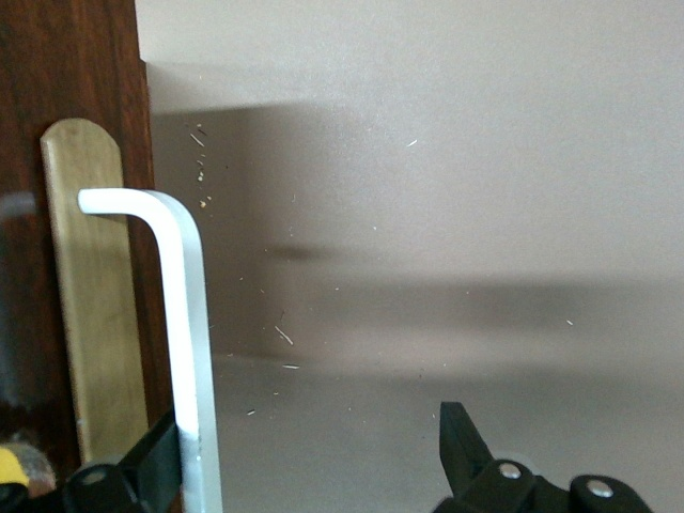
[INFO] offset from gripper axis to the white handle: Left by 0.041 meters; up by 0.078 meters.
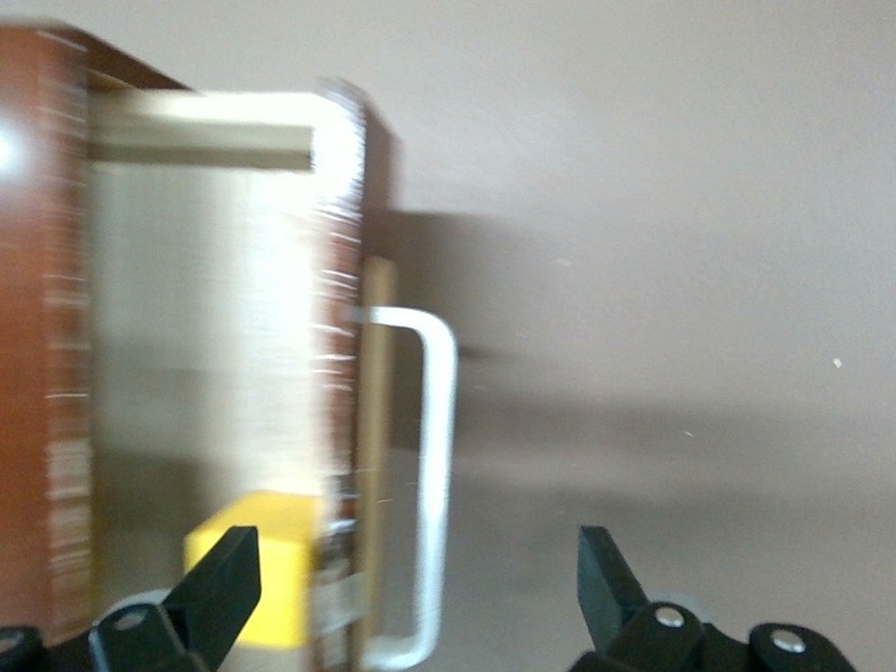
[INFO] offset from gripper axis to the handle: Left by 0.023 meters; down by 0.106 meters.
